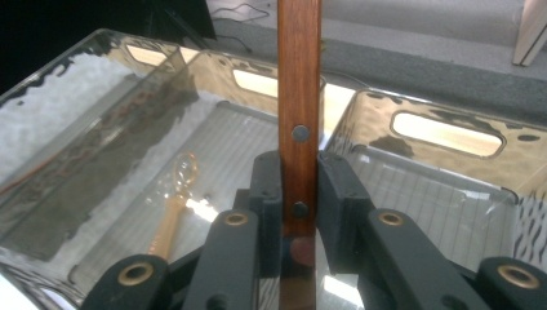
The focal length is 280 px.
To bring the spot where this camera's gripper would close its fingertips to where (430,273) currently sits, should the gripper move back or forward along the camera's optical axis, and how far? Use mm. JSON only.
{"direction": "back", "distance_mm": 62}

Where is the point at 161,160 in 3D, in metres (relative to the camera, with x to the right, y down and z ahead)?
(-0.127, 0.007, 0.321)

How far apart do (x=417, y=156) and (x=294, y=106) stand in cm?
23.5

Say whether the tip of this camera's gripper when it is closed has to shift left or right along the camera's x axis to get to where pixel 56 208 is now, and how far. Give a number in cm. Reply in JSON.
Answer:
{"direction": "left", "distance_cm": 19.0}

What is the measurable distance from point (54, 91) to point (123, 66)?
0.343 ft

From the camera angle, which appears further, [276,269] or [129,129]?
[129,129]

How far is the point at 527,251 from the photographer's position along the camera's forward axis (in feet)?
0.653

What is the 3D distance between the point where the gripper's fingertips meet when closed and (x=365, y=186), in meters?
0.183

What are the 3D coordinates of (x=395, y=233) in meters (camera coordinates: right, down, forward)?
(0.027, 0.017, 0.062)

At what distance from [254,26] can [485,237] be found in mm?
1605

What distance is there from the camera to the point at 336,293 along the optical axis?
0.221m

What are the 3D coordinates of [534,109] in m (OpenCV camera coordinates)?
(1.095, -0.192, 1.167)

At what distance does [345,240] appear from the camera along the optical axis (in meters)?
0.072

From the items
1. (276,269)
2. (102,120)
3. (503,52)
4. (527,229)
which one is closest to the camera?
(276,269)

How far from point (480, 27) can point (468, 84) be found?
1.624 ft

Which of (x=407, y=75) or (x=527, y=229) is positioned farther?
(x=407, y=75)

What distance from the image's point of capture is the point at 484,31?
4.961 ft

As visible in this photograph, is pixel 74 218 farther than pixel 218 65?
No

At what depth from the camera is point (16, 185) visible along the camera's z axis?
33.4 cm

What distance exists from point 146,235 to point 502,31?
196.3cm

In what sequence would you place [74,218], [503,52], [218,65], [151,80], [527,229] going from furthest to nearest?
[503,52] → [218,65] → [151,80] → [74,218] → [527,229]

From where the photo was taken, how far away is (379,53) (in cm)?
151.9

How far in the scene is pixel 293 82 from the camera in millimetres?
83

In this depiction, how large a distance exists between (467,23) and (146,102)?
190.4 centimetres

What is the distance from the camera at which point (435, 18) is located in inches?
64.91

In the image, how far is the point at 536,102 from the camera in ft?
3.885

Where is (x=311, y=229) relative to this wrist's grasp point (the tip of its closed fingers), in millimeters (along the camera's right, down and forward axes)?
(4, 18, -20)
